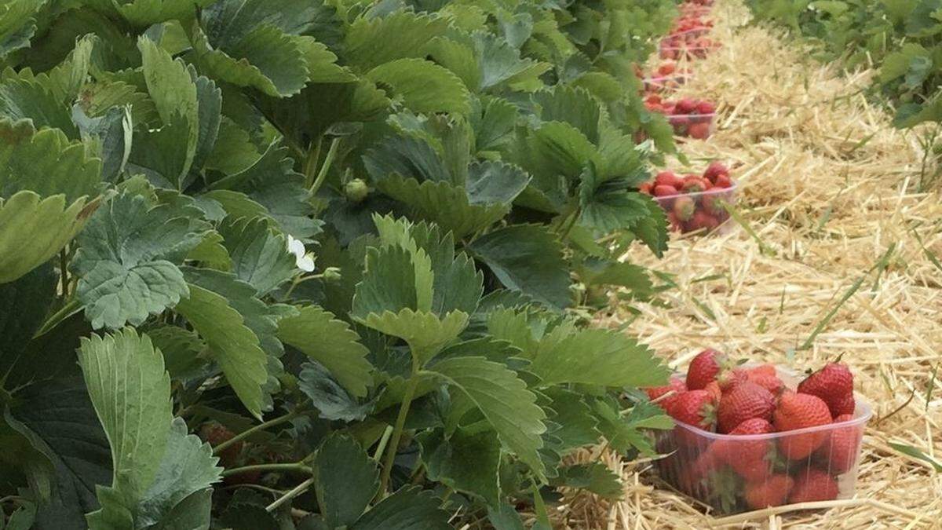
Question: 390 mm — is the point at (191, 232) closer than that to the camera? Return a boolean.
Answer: False

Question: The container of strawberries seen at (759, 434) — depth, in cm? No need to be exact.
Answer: About 167 cm

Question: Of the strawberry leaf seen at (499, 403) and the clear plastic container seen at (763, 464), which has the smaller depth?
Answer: The strawberry leaf

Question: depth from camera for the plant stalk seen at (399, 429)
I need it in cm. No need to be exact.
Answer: About 108 cm

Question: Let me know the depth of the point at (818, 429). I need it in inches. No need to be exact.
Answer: About 66 in

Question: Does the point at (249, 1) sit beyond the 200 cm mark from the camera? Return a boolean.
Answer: False

